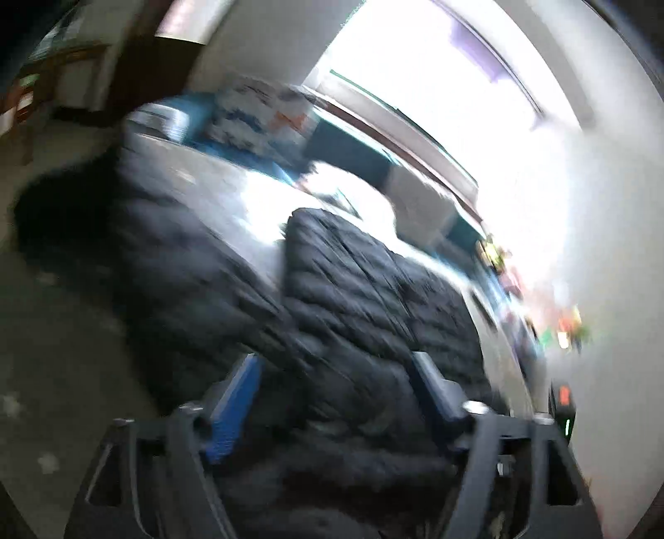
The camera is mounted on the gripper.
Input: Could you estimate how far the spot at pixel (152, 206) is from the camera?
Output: 23.6 centimetres.
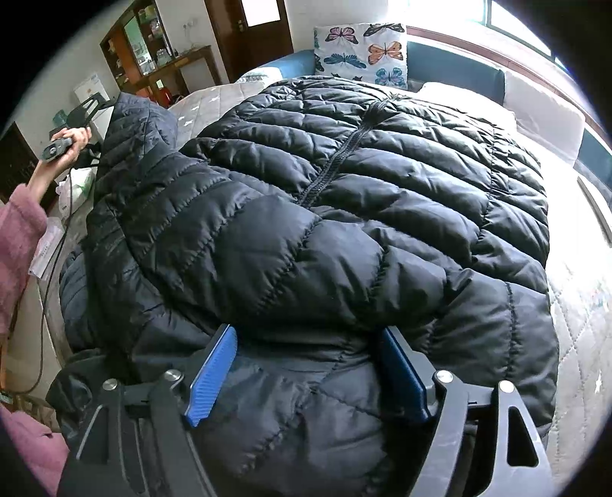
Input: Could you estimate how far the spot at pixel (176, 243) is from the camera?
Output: 12.7 centimetres.
